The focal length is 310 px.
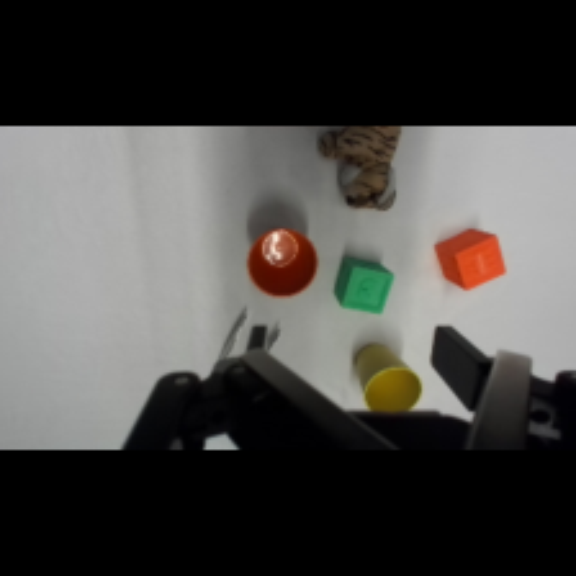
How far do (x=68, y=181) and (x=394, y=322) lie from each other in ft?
1.560

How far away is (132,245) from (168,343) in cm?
14.9

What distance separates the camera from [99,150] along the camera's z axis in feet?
1.214

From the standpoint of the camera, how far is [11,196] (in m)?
0.380

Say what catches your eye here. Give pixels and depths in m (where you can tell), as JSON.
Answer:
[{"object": "green block", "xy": [363, 284], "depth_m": 0.396}, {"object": "orange block", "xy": [469, 258], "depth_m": 0.393}, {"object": "orange-red cup", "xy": [281, 261], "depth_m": 0.420}, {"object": "tiger", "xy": [361, 165], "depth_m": 0.356}, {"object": "yellow cup", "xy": [387, 379]}]

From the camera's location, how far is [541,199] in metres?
0.425

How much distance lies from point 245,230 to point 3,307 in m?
0.348

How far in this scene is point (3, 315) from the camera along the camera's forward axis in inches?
16.85

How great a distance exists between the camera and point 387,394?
1.521 feet

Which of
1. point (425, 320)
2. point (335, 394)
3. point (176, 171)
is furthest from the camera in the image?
point (335, 394)

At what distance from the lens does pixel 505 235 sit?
438 mm

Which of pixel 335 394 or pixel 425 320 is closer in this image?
pixel 425 320

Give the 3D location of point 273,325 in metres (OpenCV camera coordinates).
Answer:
(-0.023, 0.049, 0.460)

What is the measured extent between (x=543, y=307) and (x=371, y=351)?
0.279m

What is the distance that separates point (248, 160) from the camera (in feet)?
1.262

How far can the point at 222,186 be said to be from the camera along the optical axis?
0.393m

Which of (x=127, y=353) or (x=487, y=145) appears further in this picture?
(x=127, y=353)

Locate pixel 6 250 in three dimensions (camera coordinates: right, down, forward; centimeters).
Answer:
(-36.4, -5.3, 40.0)
